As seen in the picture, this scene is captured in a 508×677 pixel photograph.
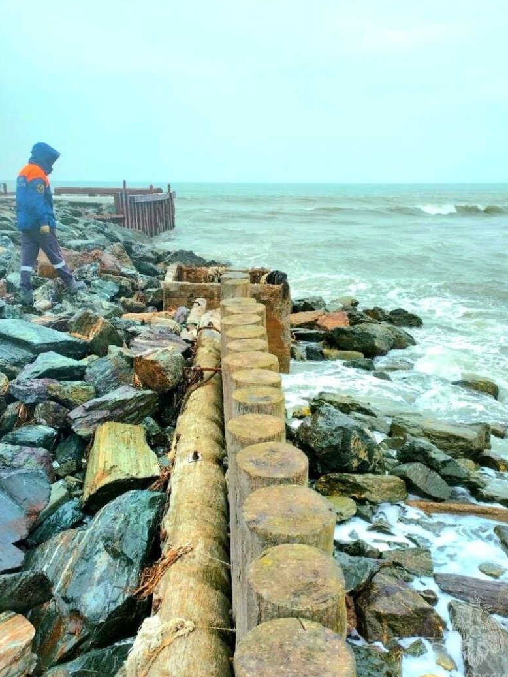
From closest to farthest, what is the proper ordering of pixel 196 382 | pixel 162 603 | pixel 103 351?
pixel 162 603 → pixel 196 382 → pixel 103 351

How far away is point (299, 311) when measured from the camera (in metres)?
11.4

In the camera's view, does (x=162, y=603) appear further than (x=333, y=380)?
No

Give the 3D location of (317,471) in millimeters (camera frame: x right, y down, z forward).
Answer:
(568, 1182, 4810)

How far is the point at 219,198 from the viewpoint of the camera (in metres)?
72.5

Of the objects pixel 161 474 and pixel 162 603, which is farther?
pixel 161 474

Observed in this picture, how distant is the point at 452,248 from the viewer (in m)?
24.2

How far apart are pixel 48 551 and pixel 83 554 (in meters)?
0.27

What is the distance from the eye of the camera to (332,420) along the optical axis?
4.81 m

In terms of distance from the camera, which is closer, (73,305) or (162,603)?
(162,603)

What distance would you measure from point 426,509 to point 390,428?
143cm

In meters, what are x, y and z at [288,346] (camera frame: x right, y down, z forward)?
(0.48, 0.10, 7.37)

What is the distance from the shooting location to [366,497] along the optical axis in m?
4.59

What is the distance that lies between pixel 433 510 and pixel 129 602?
2.97 m

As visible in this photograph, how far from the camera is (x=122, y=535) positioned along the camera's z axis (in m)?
2.93

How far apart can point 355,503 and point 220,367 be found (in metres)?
1.64

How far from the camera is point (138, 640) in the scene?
208 cm

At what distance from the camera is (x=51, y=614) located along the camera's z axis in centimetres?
271

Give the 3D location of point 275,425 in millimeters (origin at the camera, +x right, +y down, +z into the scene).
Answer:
(101, 417, 2564)

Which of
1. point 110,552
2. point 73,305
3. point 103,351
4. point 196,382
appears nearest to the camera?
point 110,552

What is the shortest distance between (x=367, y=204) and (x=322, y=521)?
5614 cm

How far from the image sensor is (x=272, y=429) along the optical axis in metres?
2.53

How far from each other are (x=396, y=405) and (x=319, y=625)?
588cm
